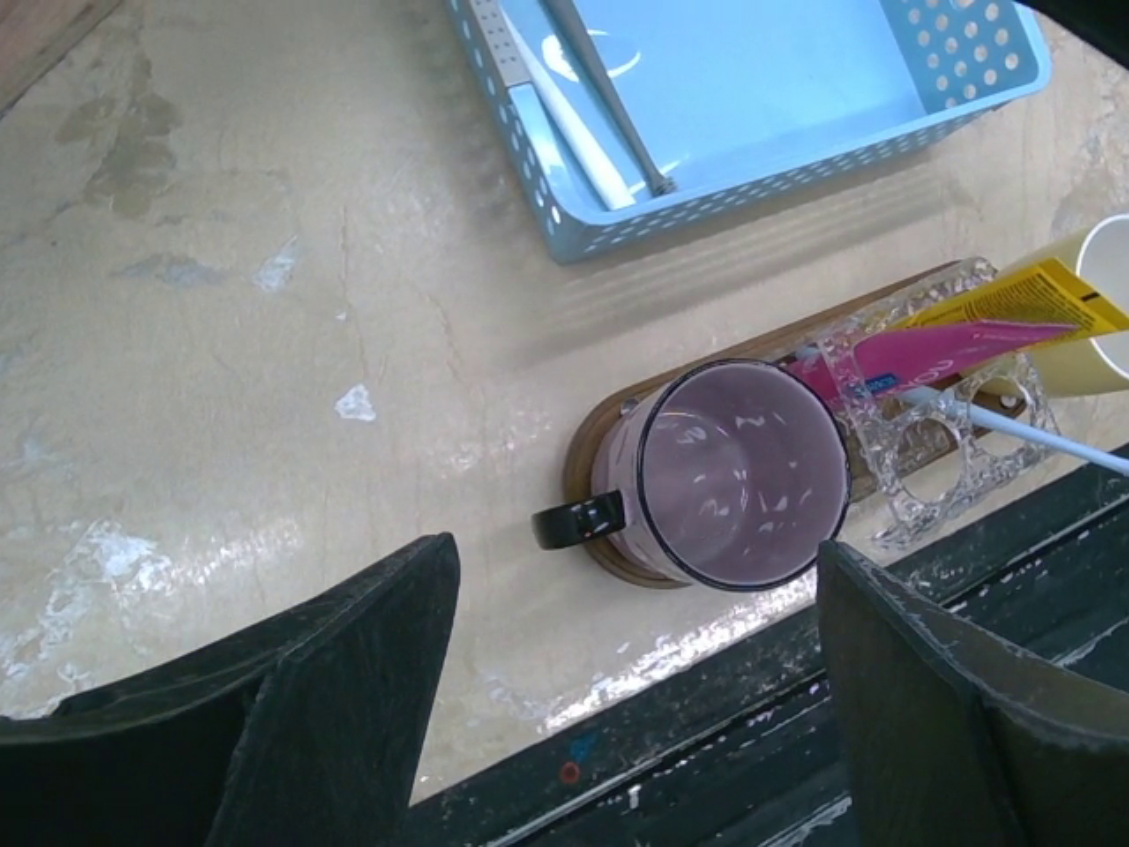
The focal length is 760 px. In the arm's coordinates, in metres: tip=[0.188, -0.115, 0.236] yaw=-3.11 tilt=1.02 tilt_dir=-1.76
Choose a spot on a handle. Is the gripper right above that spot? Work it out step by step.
Handle: pixel (583, 521)
Where the gripper would land: (496, 544)
Offset right in the image ≈ 0.018 m
Offset up in the image ≈ 0.009 m
Image right, in the arm's axes = (cos(yaw), sin(yaw)) = (cos(-3.11), sin(-3.11)) = (-1.000, -0.032)
Image up, in the arm's axes = (-sin(yaw), cos(yaw)) = (0.032, -1.000)
Move = offset right × image right + offset up × image up = 0.018 × (-1.000, -0.032) + 0.009 × (0.032, -1.000) = (-0.018, -0.010) m
Goal = tip + move = (0.188, -0.115) + (-0.018, -0.010) = (0.170, -0.125) m
Length of the move = √((-0.018)² + (-0.010)²) = 0.021 m
Lined up (within 0.02 m)? 0.021 ≥ 0.02, so no
